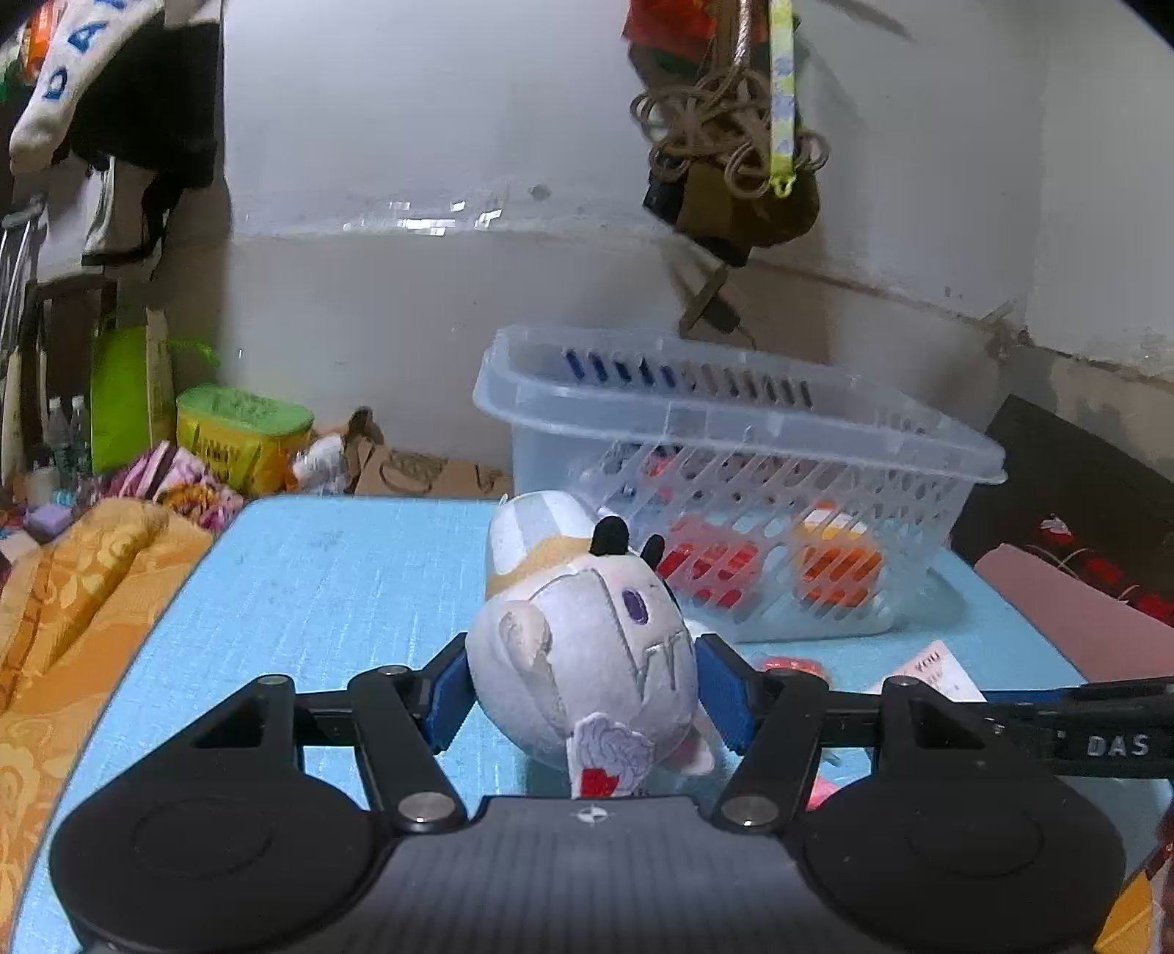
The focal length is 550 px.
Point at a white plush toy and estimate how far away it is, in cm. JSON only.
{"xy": [580, 647], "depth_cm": 11.4}
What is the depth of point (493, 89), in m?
0.759
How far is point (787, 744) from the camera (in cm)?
7.4
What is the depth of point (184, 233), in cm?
78.3
